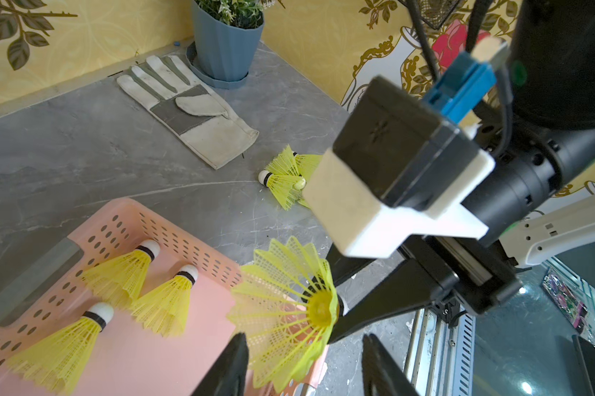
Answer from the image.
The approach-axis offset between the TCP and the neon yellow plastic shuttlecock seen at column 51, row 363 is 74mm.
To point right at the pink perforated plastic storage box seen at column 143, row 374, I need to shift 180mm to the left and 194mm down.
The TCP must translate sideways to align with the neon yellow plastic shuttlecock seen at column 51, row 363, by 224mm to the left.
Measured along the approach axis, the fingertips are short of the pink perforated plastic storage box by 105mm.
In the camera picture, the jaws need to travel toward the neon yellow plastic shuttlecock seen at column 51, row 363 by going down.
